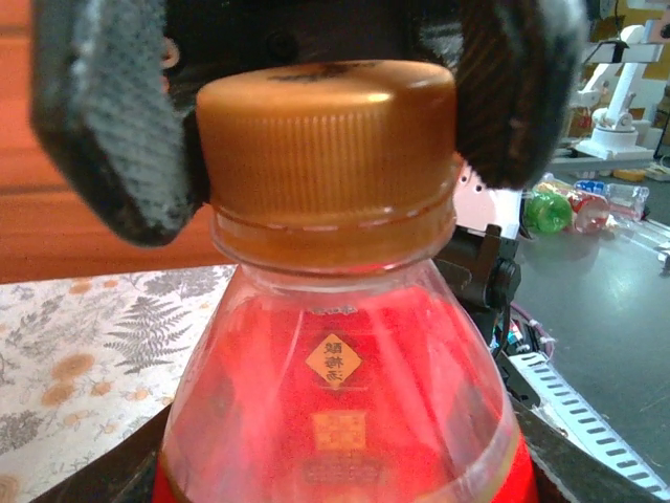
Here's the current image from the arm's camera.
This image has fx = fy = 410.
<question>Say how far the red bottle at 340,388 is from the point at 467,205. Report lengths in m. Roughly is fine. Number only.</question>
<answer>0.34</answer>
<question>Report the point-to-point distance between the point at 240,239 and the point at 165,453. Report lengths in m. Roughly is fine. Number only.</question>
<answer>0.04</answer>
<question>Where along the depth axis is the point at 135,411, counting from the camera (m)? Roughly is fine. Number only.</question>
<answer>0.38</answer>
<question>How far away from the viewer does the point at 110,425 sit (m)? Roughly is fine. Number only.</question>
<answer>0.37</answer>
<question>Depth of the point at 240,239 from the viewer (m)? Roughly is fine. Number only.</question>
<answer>0.06</answer>
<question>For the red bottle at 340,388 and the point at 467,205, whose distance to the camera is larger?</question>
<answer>point at 467,205</answer>
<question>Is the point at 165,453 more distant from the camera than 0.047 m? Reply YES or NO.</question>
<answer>YES</answer>
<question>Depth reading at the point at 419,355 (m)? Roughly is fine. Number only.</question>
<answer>0.06</answer>
